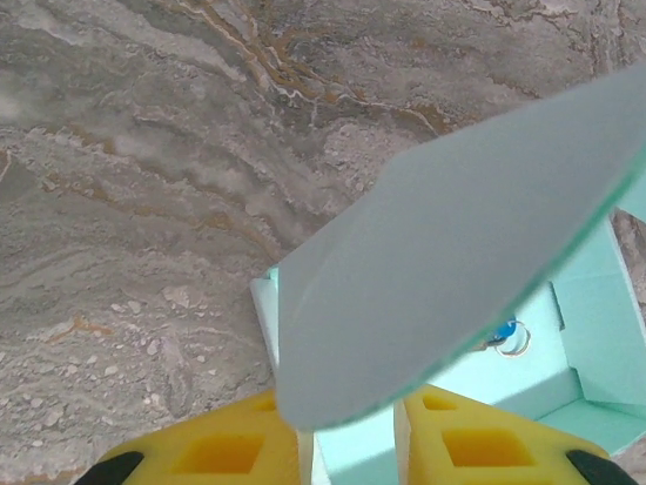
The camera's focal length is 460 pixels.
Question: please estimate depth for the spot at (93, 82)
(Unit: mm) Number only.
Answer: 186

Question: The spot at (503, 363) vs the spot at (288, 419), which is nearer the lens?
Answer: spot at (288, 419)

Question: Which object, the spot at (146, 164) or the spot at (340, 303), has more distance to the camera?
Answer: spot at (146, 164)

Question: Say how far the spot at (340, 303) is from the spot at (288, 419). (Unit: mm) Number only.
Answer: 20

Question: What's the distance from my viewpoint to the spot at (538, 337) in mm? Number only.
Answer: 231

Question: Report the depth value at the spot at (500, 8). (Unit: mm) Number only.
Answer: 259

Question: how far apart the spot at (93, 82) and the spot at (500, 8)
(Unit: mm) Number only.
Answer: 220

